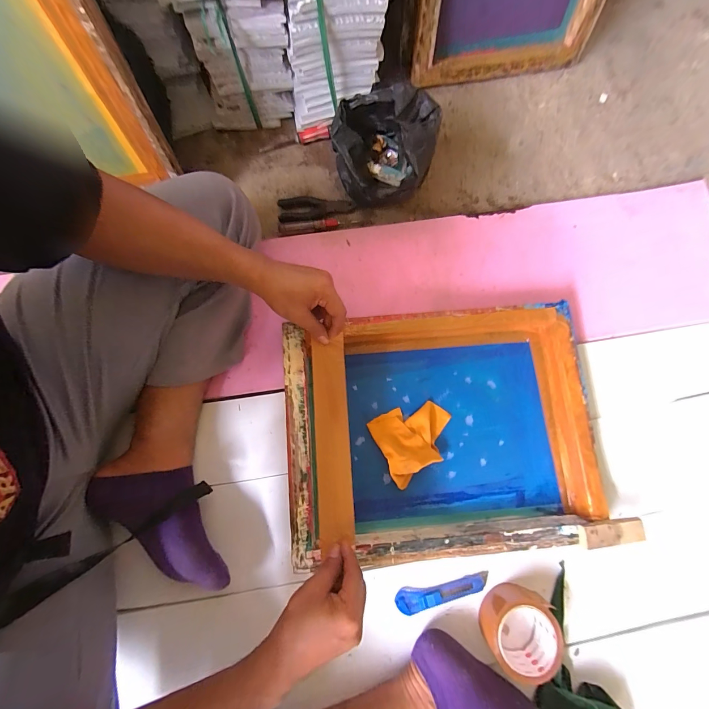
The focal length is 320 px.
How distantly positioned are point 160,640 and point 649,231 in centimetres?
103.4

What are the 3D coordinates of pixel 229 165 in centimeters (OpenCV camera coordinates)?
(-24.6, -37.2, 61.8)

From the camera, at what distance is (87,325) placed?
39.5cm

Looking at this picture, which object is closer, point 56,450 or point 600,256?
point 56,450

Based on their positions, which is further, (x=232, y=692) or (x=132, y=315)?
(x=132, y=315)

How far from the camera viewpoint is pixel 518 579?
0.515 metres

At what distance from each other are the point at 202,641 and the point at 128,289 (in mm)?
503

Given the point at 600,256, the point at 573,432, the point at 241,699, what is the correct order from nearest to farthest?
the point at 241,699, the point at 573,432, the point at 600,256

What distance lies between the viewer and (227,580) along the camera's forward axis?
0.453 metres

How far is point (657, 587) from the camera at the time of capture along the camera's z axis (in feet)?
1.644

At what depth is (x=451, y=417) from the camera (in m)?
0.542

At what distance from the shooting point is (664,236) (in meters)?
0.580

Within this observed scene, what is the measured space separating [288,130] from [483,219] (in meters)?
0.425

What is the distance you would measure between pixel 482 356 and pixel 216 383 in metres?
0.456

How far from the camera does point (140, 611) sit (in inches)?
18.87

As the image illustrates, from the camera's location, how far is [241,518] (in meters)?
0.514

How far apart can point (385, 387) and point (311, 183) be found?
16.20 inches

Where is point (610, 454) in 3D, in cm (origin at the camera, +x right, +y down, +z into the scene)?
(41.7, 16.2, 53.7)

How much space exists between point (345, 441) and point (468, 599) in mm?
296

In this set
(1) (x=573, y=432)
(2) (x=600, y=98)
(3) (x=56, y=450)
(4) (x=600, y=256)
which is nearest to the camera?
(3) (x=56, y=450)

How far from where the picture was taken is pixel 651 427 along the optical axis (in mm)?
543

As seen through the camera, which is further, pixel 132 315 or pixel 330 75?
pixel 330 75

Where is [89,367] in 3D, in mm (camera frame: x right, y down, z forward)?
(-340, 16, 410)
